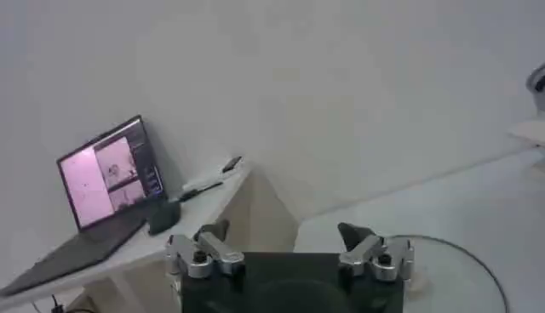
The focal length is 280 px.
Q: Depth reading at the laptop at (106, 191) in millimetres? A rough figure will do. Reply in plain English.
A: I'd say 861 millimetres.
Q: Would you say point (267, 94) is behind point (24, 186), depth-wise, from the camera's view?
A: no
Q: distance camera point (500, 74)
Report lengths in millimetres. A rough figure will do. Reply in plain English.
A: Roughly 591 millimetres.
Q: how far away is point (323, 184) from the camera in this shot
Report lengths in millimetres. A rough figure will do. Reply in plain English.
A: About 748 millimetres from the camera.
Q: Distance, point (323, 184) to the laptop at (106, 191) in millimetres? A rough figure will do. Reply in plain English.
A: 656 millimetres
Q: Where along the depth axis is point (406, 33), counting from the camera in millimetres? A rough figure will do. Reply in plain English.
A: Estimated at 607 millimetres.
